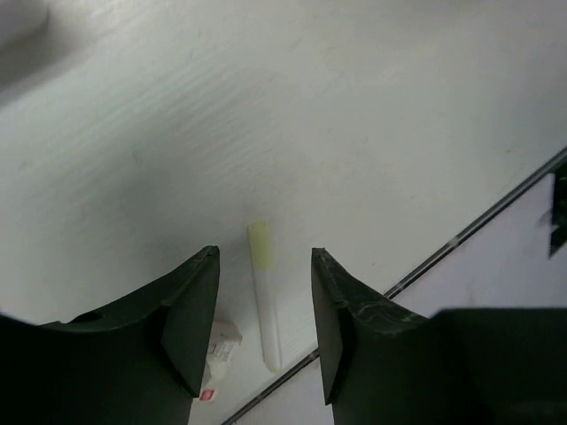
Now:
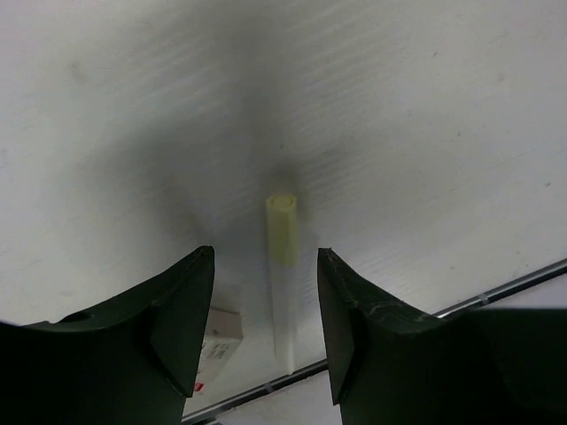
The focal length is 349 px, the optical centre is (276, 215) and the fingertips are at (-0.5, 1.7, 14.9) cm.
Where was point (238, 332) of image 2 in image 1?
[237, 337]
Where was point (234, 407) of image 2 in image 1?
[235, 421]
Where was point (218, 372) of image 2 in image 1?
[222, 379]
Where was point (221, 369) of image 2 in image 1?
[225, 376]
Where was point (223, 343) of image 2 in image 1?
[224, 352]
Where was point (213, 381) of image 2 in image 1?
[218, 391]
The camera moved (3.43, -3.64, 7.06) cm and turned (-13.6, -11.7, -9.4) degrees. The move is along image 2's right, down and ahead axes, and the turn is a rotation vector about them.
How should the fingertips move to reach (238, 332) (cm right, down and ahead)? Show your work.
Match in image 1: (237, 337)
Lens distortion: small
With the camera's turn undone = (237, 337) rotated by (13.6, 11.7, 9.4) degrees = (297, 248)
Shift in y = 248 - 332 = -84 px
Pixels from centre = 248 - 215 = 33 px
Depth = (focal length * move down - pixels from centre * move ahead) / shift = (349 * (-3.64) - 33 * 7.06) / (-84) = (-1270.36 - 232.98) / (-84) = -1503.34 / (-84) = 17.9 cm
Right of the camera = (x - centre x) * depth / focal length = (238 - 276) * 17.9 / 349 = -1.9 cm
Down from the camera = (y - centre y) * depth / focal length = (332 - 215) * 17.9 / 349 = 6.0 cm
From the fingertips = (right, down, depth) - fingertips = (-1.9, 6.0, 17.9) - (-0.5, 1.7, 14.9) = (-1.4, 4.3, 3.0) cm
Is that point where the fingertips would close? no
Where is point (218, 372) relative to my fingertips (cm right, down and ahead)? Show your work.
Match in image 1: (222, 379)
Lens distortion: small
With the camera's turn undone = (222, 379) rotated by (13.6, 11.7, 9.4) degrees = (278, 281)
Shift in y = 281 - 372 = -91 px
Pixels from centre = 281 - 215 = 66 px
Depth = (focal length * move down - pixels from centre * move ahead) / shift = (349 * (-3.64) - 66 * 7.06) / (-91) = (-1270.36 - 465.96) / (-91) = -1736.32 / (-91) = 19.1 cm
Right of the camera = (x - centre x) * depth / focal length = (218 - 276) * 19.1 / 349 = -3.2 cm
Down from the camera = (y - centre y) * depth / focal length = (372 - 215) * 19.1 / 349 = 8.6 cm
From the fingertips = (right, down, depth) - fingertips = (-3.2, 8.6, 19.1) - (-0.5, 1.7, 14.9) = (-2.7, 6.9, 4.2) cm
Is that point where the fingertips would close? no
